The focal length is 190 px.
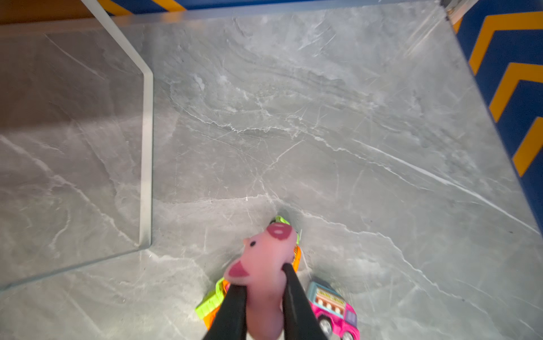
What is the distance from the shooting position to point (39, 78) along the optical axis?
9.78 inches

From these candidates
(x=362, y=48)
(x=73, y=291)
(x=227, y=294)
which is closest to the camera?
(x=227, y=294)

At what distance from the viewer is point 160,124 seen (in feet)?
0.780

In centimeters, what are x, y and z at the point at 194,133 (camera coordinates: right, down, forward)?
(-8.7, -3.6, 23.6)

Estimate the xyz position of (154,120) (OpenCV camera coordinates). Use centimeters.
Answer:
(-13.7, -5.0, 23.9)

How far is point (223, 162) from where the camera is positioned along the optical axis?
228 millimetres

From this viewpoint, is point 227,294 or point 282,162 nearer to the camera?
point 227,294

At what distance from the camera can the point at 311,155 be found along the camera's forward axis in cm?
23.4

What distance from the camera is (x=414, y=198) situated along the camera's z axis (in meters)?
0.225

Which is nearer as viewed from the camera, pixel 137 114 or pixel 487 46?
pixel 137 114

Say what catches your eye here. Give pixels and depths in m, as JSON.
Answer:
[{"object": "pink pig", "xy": [264, 253], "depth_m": 0.080}, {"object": "green-orange truck", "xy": [210, 303], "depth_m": 0.171}, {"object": "pink truck", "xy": [334, 312], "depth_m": 0.171}]

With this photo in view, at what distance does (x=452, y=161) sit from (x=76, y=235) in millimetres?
445

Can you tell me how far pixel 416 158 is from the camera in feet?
0.777

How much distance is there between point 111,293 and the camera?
0.193 m

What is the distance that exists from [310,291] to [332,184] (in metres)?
0.108

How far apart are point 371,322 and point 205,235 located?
0.623ft

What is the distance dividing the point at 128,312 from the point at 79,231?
0.315ft

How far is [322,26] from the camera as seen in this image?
0.926 ft
